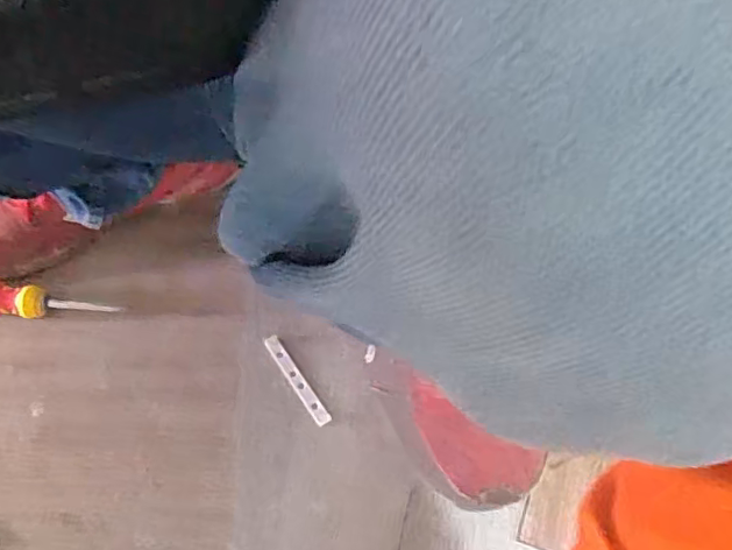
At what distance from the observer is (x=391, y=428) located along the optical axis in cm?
49.0

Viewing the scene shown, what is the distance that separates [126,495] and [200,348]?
12.3 cm

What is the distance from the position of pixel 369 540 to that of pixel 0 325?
1.122 ft

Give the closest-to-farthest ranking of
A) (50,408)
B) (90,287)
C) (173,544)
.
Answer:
(173,544) < (50,408) < (90,287)

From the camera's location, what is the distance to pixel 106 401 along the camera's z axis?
0.49m

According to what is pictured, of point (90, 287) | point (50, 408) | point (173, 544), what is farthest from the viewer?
point (90, 287)

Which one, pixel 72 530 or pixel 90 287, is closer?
pixel 72 530

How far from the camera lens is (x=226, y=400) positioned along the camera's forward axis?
1.636ft

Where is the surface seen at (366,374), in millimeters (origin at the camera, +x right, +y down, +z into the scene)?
(0, 78, 513)

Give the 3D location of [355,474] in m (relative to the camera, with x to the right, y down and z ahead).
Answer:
(-0.008, 0.144, 0.469)

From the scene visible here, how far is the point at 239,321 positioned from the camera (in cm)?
53.3

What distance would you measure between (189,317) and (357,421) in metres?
0.17

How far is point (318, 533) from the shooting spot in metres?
0.45

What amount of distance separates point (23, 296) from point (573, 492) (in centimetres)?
44.8

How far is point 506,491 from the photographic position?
438mm

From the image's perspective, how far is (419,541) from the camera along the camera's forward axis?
44.4 centimetres

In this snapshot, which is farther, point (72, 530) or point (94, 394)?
point (94, 394)

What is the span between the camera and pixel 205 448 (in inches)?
18.83

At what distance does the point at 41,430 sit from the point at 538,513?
36.6 cm

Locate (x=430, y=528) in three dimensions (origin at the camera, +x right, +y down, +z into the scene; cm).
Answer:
(4.4, 17.4, 44.8)

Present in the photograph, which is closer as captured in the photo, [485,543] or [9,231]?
[485,543]

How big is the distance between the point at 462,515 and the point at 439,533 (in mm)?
20

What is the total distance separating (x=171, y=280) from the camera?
55.0cm
